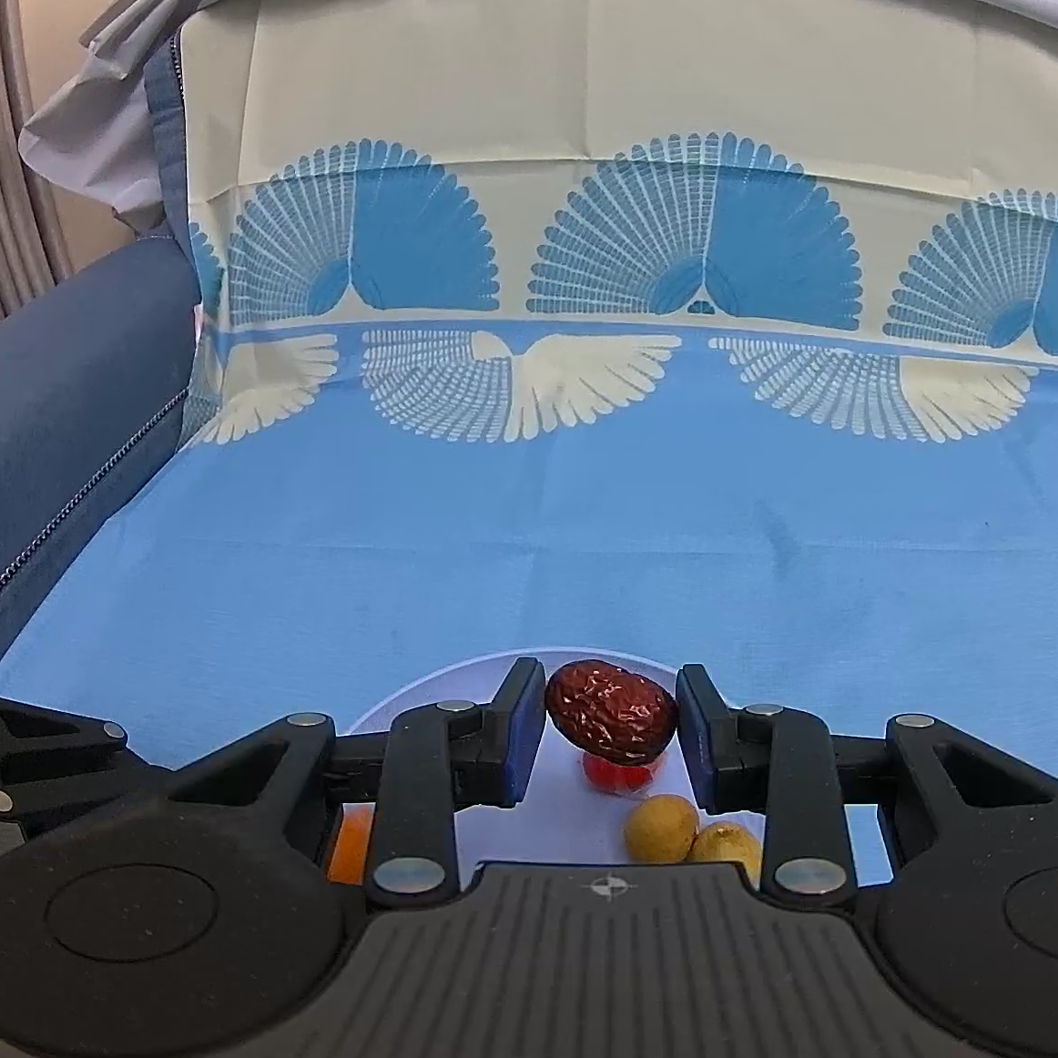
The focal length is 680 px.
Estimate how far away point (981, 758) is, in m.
0.078
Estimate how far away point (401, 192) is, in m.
0.517
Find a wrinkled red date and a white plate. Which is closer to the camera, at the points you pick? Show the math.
Wrinkled red date: pixel (609, 711), depth ~ 12.6 cm
White plate: pixel (564, 818), depth ~ 25.6 cm
Comparison: 12.6 < 25.6
Answer: wrinkled red date
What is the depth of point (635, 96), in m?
0.471
